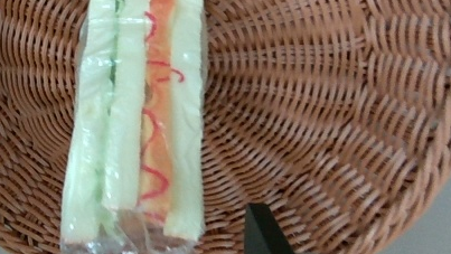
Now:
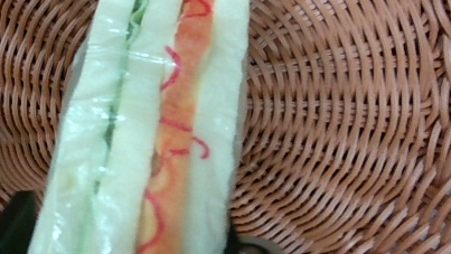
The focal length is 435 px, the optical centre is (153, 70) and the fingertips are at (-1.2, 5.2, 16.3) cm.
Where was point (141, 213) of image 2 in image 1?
[142, 123]
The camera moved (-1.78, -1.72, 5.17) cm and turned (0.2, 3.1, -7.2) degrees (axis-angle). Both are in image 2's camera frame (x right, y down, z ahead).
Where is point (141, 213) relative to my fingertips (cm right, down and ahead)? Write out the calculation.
Match in image 1: (142, 123)
Lens distortion: small
With the camera's turn undone = (142, 123) rotated by (-0.2, -3.1, 7.2) degrees = (112, 121)
Shift in y = 121 - 213 = -92 px
Pixels from centre = 121 - 70 = 51 px
Depth = (focal length * move down - pixels from centre * move ahead) / shift = (435 * (-1.72) - 51 * 5.17) / (-92) = (-748.2 - 263.67) / (-92) = -1011.87 / (-92) = 11.0 cm
Right of the camera = (x - centre x) * depth / focal length = (141 - 153) * 11.0 / 435 = -0.3 cm
Down from the camera = (y - centre y) * depth / focal length = (213 - 70) * 11.0 / 435 = 3.6 cm
From the fingertips = (right, down, depth) - fingertips = (-0.3, 3.6, 11.0) - (-1.2, 5.2, 16.3) = (0.9, -1.6, -5.3) cm
Between the fingers? no
